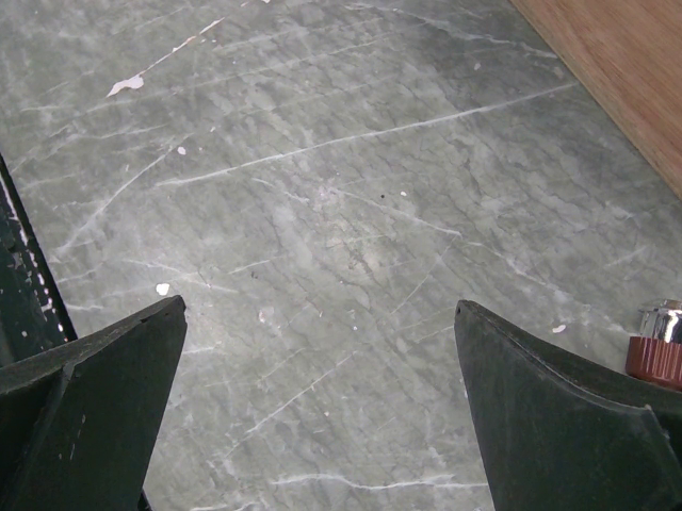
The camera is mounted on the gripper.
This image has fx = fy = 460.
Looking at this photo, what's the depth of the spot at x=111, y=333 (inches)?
4.3
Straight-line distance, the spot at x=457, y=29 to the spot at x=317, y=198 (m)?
0.163
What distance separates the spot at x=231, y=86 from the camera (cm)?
35.7
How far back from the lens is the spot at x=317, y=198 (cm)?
32.5
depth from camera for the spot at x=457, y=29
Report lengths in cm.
33.8
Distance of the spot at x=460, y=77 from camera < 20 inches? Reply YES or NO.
YES
